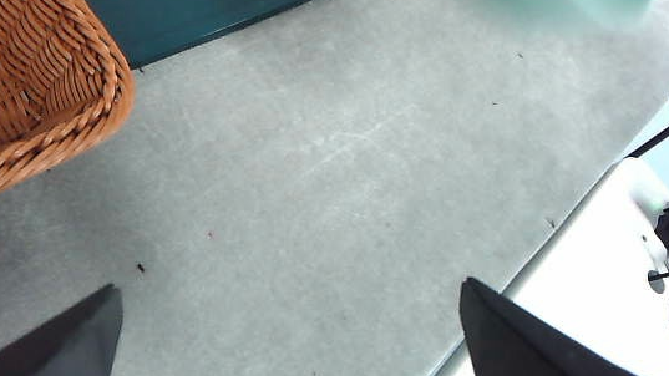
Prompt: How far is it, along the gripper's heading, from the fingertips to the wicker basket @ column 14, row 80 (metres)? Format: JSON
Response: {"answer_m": 0.192}

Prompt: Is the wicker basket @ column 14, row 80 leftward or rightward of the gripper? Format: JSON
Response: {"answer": "left"}

